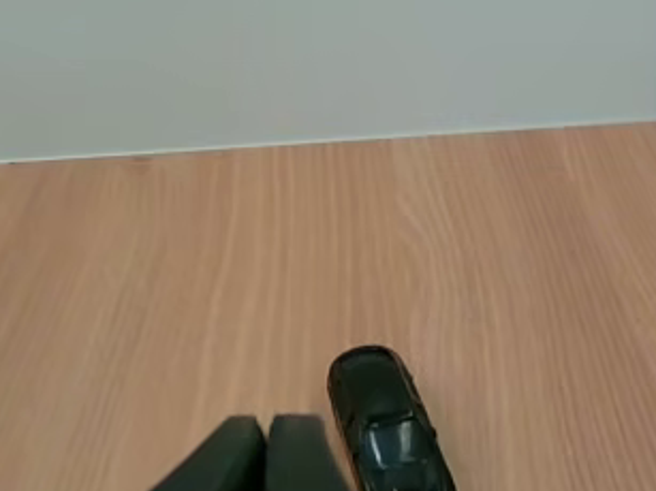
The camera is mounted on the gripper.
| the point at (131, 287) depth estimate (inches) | 14 |
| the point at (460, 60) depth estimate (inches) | 16 |
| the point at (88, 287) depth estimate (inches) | 14 |
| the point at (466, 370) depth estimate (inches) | 12 |
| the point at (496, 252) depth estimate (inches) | 14 |
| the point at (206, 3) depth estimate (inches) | 15 |
